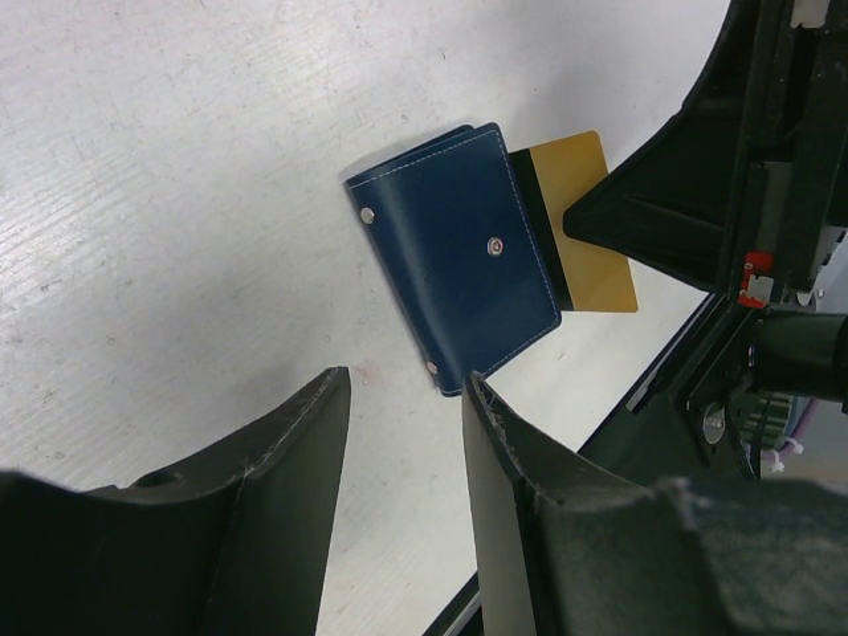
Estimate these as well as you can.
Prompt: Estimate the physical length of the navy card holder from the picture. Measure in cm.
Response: 10.4

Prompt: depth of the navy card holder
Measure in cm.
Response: 22.1

